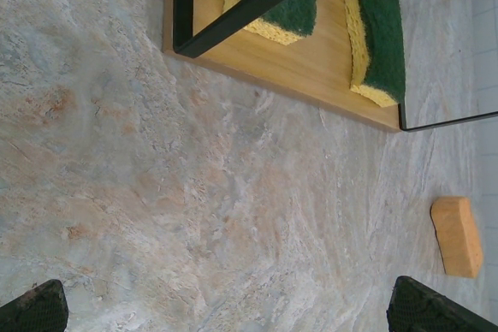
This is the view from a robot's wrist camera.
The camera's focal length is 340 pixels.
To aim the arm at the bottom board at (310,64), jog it 3 in right and 1 in up.
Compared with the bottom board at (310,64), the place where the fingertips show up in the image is lower.
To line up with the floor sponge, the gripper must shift right.
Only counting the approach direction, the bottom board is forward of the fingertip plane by 8 in.
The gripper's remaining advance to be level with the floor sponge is 11 in.
